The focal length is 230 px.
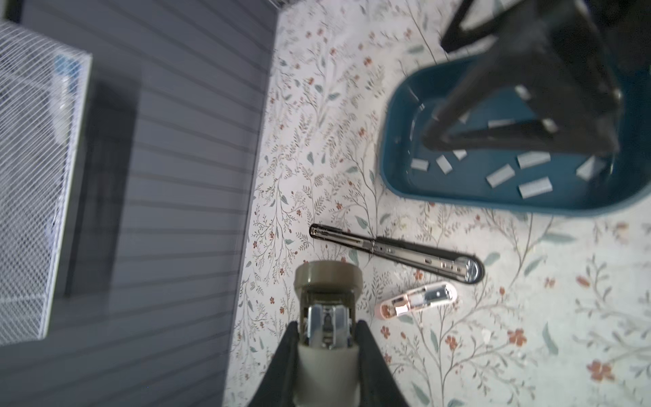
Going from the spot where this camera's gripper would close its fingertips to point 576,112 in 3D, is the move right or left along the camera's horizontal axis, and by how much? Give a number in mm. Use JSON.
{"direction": "right", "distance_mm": 99}

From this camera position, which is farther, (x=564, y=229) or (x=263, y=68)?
(x=263, y=68)

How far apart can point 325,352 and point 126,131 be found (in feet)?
1.94

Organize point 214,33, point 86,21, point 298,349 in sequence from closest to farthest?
point 298,349, point 86,21, point 214,33

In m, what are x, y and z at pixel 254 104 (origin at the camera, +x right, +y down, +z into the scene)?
(-0.209, -0.271, 0.670)

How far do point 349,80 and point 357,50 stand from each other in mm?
57

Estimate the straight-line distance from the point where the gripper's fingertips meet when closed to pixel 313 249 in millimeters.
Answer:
393

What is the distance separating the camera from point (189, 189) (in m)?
0.56

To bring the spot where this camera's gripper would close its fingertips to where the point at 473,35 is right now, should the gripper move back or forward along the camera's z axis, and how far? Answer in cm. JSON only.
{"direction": "forward", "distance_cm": 7.9}

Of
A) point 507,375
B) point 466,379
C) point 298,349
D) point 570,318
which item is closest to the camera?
point 298,349

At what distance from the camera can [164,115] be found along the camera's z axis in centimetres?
50.8

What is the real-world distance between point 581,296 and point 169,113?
736 millimetres

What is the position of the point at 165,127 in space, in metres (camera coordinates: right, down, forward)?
(-0.361, -0.160, 0.514)

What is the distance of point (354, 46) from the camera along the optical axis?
0.46m

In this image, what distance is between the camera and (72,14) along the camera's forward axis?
0.39 meters

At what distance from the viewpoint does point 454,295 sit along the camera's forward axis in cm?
30.8

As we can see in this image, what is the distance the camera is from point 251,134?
67.4cm

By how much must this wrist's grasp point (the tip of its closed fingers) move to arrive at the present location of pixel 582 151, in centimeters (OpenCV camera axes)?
(11.5, -7.3, 0.7)

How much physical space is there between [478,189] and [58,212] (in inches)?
22.97

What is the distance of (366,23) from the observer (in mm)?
449

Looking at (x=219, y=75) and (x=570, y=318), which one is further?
(x=219, y=75)

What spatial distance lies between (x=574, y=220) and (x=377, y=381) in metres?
0.32

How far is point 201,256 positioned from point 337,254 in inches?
15.36

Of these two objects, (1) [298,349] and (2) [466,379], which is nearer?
(1) [298,349]

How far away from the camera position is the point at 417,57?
1.233 feet

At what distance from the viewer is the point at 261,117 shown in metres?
0.69

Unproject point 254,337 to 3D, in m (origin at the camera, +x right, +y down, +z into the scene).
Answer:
(-0.183, 0.321, 0.585)
